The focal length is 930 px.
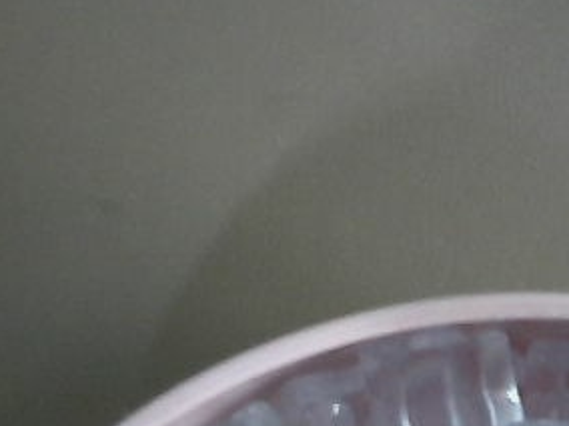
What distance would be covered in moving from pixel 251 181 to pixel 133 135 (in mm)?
31

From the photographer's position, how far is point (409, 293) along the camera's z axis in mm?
227

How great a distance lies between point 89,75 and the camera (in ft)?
0.778

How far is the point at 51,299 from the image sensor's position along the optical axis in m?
0.241

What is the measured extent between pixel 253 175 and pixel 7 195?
6.2 cm

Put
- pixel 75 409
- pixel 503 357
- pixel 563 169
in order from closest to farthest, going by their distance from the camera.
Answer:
pixel 503 357 → pixel 563 169 → pixel 75 409

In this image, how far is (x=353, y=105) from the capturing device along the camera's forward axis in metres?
0.228

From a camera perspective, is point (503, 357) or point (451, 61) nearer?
point (503, 357)

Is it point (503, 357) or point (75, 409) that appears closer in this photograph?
point (503, 357)

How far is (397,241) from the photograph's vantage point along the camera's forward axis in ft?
0.744

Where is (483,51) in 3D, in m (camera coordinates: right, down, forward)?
(0.048, -0.040, 0.222)

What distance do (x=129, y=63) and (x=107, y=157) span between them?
2.4 cm

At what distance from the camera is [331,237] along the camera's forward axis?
9.03 inches

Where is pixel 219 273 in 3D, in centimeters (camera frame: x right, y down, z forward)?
(-1.6, 1.5, 23.4)

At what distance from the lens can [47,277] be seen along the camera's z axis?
0.789 feet

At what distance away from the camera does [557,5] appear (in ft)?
0.718

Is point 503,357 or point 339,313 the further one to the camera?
point 339,313

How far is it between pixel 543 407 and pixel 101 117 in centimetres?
13.1

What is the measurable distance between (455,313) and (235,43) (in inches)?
4.84

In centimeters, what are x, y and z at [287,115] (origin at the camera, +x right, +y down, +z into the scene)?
(0.1, -2.4, 23.0)

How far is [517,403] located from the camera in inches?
6.47

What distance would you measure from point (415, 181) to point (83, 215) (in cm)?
8.3

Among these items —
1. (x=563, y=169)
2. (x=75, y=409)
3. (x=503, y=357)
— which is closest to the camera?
(x=503, y=357)
